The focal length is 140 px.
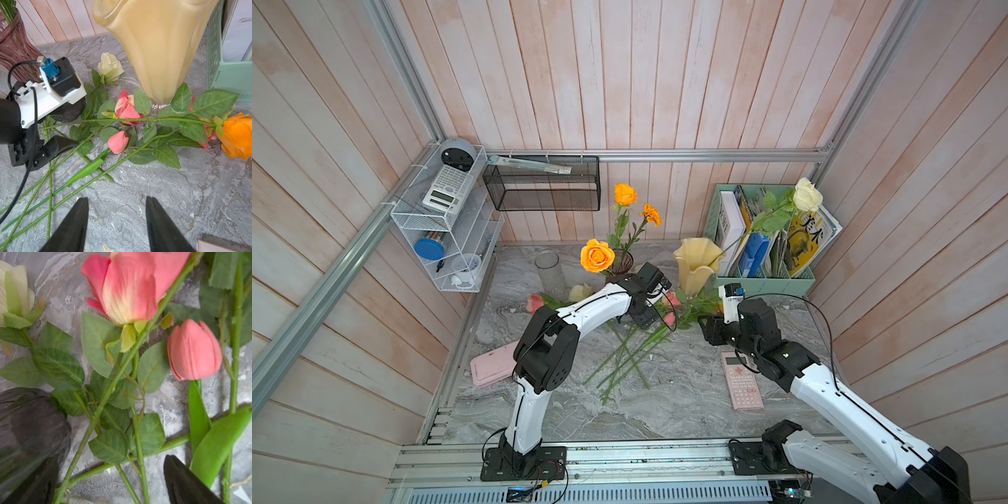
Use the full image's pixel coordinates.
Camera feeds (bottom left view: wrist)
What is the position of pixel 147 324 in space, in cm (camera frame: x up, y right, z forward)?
(3.7, 1.5, 10.6)

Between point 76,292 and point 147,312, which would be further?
point 76,292

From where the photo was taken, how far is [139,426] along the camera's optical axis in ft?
0.452

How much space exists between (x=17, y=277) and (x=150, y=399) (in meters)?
0.179

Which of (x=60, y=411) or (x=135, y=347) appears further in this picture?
(x=60, y=411)

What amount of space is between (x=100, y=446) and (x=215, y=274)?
0.158 metres

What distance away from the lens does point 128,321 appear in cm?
10.5

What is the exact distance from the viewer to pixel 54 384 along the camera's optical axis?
0.131 metres

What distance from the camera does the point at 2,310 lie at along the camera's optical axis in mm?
122

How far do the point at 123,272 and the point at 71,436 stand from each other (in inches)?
6.15

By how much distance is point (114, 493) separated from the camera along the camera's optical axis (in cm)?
15.7

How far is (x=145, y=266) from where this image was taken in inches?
3.37

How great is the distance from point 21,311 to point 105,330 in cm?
9.6

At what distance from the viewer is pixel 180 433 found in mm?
146

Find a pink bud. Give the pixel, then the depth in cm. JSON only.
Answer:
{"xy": [194, 350], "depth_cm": 10.7}

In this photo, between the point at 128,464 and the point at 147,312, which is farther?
the point at 128,464

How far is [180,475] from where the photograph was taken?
7.6 cm

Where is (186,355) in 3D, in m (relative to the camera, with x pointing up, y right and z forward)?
(0.015, 0.043, 0.109)
